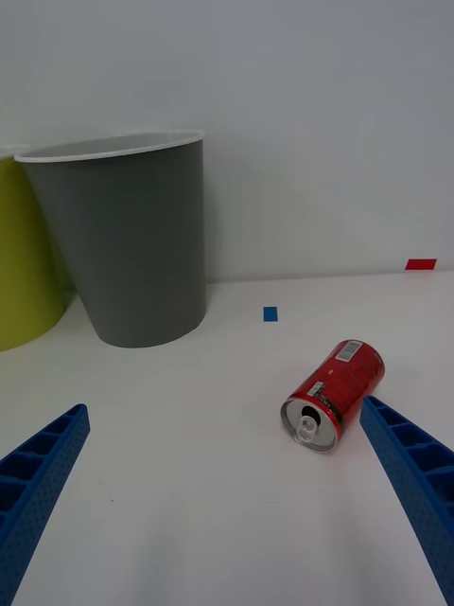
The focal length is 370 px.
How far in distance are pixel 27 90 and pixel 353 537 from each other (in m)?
0.601

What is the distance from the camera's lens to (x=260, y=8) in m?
0.424

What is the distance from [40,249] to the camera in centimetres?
48.2

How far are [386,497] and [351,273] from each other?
1.262 ft

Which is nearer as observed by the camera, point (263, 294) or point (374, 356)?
point (374, 356)

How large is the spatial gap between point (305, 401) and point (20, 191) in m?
0.392

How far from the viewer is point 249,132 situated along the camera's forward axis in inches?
19.43

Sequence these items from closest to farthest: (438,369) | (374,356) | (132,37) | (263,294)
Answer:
1. (374,356)
2. (438,369)
3. (132,37)
4. (263,294)

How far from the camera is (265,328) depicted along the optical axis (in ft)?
1.580

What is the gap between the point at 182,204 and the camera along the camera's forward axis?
0.398 meters

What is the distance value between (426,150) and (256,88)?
24.2cm

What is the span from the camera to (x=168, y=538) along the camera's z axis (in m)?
0.262

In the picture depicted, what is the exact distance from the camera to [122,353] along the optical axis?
45.8 cm

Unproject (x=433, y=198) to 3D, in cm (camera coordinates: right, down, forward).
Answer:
(30.2, -15.4, 52.8)

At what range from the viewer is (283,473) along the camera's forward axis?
29.9 centimetres

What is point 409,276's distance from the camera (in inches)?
22.72

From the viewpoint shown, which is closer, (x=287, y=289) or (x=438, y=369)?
(x=438, y=369)

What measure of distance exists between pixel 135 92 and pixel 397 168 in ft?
1.198

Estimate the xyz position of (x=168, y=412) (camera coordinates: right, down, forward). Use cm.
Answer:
(-5.4, 10.5, 36.7)

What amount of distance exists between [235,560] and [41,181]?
359 millimetres

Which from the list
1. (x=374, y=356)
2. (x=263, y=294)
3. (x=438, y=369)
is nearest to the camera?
(x=374, y=356)

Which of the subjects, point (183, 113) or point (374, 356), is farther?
point (183, 113)

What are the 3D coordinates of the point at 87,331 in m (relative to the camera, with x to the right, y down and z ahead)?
(-0.186, 0.036, 0.509)
